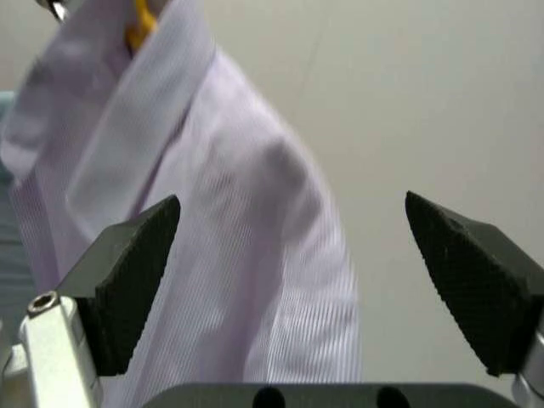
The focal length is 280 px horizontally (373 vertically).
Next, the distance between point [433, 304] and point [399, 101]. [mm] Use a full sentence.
The direct distance between point [433, 304] and point [399, 101] works out to 310 millimeters.

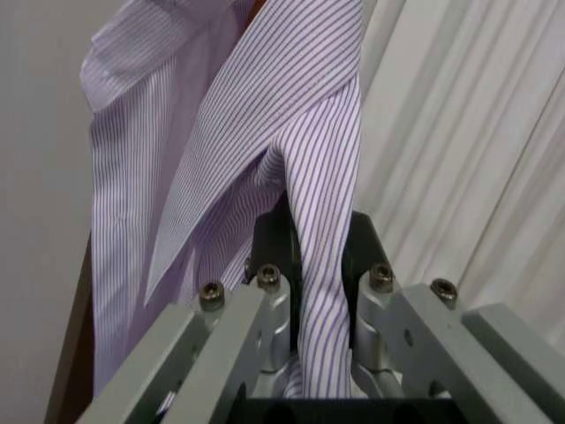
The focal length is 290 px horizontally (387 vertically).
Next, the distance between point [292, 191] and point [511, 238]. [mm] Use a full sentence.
The direct distance between point [292, 191] and point [511, 238] works out to 453 millimeters.

